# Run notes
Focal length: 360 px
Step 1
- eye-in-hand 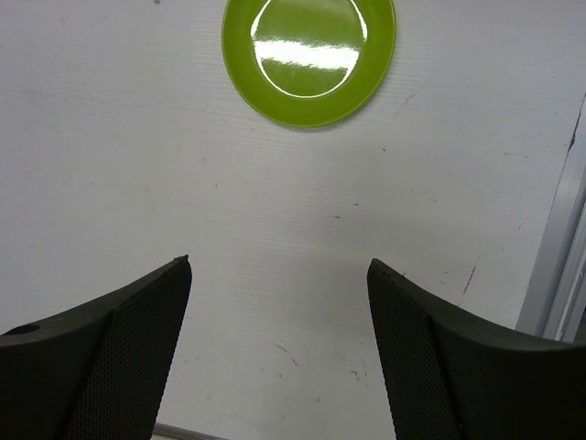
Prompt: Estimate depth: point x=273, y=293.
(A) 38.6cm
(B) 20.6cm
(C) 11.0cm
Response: A

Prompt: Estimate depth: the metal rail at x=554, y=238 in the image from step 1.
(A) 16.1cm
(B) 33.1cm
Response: B

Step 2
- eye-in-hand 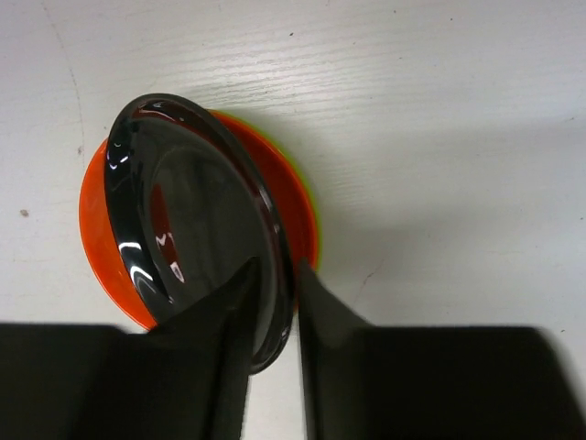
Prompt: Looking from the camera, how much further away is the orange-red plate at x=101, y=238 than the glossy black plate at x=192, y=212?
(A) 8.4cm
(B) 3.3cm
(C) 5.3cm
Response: C

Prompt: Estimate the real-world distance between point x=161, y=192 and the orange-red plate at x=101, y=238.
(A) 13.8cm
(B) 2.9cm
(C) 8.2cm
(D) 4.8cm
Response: C

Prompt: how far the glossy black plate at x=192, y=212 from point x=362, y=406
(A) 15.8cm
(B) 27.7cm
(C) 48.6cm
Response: A

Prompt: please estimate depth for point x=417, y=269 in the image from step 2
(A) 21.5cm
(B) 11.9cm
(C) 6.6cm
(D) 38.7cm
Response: A

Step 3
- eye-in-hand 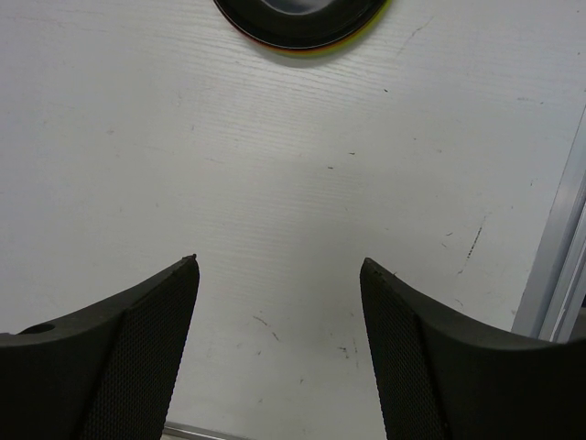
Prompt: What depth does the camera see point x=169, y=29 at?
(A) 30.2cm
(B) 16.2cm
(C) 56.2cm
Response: A

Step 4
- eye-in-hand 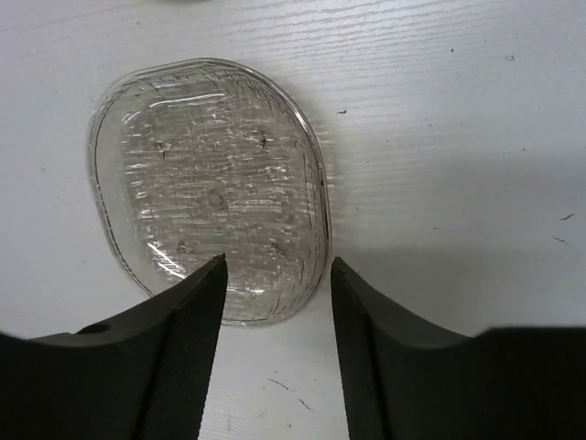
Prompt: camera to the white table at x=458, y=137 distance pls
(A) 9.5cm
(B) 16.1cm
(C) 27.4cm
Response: B

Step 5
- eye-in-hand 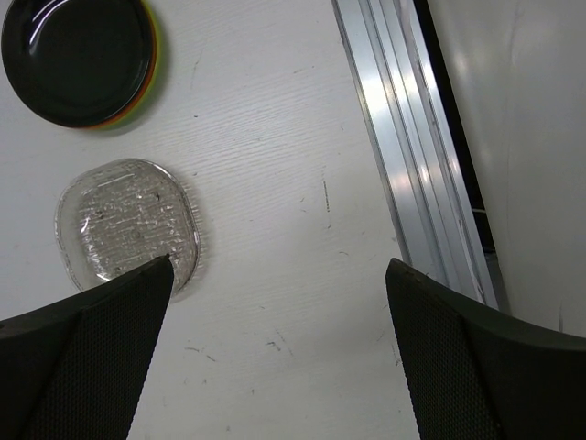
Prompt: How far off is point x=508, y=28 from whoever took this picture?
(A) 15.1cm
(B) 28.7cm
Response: B

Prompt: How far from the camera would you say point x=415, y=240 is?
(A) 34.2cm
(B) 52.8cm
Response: A

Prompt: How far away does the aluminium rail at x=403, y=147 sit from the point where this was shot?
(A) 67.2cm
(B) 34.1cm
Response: B

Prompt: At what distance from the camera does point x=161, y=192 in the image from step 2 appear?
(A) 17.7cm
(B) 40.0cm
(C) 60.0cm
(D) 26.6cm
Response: A

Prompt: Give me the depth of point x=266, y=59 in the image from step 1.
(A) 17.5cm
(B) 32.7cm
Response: B

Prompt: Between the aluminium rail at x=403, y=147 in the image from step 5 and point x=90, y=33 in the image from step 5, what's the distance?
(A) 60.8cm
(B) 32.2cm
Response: B

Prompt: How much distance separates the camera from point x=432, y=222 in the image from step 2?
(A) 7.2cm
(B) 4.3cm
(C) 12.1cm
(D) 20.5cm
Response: D

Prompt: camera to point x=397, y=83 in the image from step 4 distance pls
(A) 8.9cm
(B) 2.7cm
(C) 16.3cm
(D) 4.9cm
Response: C

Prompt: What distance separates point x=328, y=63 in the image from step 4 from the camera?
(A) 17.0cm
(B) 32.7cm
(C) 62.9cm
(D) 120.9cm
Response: A

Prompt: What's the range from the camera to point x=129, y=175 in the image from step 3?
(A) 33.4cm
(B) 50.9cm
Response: A

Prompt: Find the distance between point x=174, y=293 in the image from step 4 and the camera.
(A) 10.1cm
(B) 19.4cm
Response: A

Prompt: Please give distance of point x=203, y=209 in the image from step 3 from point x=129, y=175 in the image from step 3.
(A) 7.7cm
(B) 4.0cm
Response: A

